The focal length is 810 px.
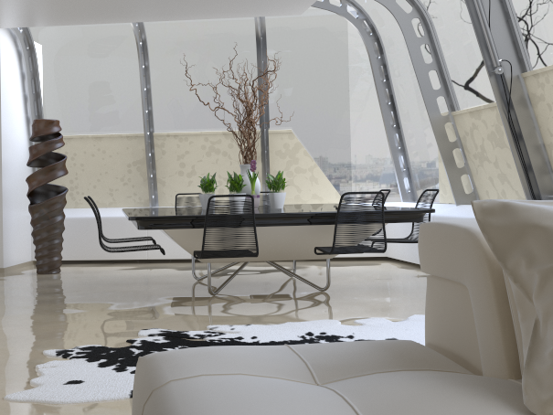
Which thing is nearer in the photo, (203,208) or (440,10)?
(203,208)

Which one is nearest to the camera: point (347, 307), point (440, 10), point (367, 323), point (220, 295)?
point (367, 323)

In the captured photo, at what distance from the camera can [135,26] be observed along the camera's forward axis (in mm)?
9947

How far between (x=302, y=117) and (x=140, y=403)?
8.74 metres

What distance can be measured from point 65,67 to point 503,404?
9.60 meters

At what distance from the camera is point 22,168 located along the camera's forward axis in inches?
406

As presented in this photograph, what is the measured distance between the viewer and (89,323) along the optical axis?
5882 millimetres

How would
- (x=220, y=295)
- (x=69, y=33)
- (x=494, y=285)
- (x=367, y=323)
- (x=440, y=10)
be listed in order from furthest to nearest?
(x=69, y=33)
(x=440, y=10)
(x=220, y=295)
(x=367, y=323)
(x=494, y=285)

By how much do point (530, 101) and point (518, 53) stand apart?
44 cm

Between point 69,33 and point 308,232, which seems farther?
point 69,33

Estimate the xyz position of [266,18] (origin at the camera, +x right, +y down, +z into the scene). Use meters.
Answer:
(-0.13, -2.37, 10.11)

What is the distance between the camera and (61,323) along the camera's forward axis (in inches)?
232

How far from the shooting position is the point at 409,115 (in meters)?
10.2

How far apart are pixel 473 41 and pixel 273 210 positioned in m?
2.75

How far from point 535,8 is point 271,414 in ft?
19.6

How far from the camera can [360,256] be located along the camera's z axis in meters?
10.5

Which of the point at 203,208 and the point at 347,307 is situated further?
the point at 203,208

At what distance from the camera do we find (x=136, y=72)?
10545 mm

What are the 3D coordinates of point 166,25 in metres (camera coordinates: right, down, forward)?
(-1.40, -2.33, 10.19)

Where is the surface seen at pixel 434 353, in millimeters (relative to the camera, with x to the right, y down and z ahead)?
(449, 414, 2374)

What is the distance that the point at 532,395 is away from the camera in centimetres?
179

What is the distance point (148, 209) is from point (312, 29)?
350 cm

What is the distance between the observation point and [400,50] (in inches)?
386
